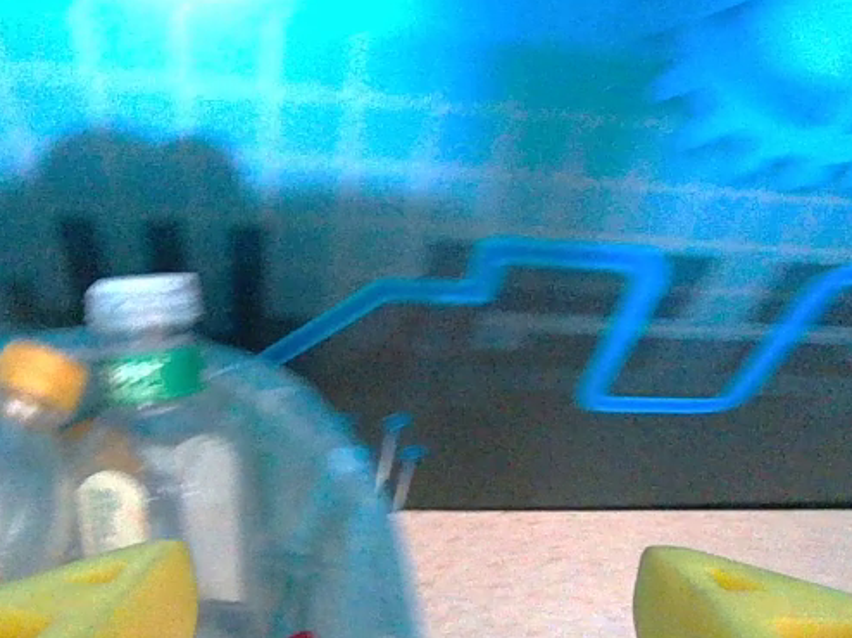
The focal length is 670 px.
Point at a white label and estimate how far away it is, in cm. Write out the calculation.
Location: (111, 497)
Opposite edges: (78, 515), (145, 508)
Apparent size = sqrt((145 - 78)^2 + (515 - 508)^2) = 67 px
Real size: about 2.5 cm
Depth = focal length * real size / apparent size = 670 * 2.5 / 67 = 25.0 cm
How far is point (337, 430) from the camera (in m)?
0.277
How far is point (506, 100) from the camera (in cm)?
31.0
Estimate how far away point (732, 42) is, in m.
0.298
